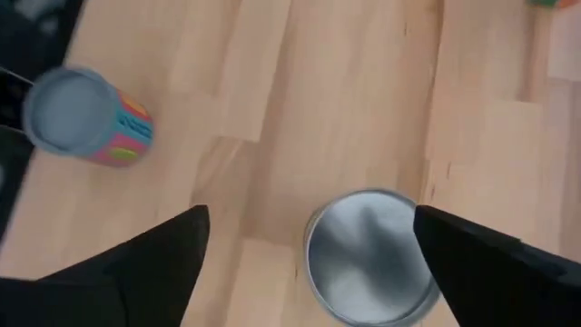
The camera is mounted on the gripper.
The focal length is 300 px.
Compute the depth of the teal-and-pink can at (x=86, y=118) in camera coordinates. Around 20.7 cm
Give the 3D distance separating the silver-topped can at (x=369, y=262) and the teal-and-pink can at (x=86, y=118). Around 20.8 cm
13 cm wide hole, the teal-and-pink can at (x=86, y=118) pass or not Yes
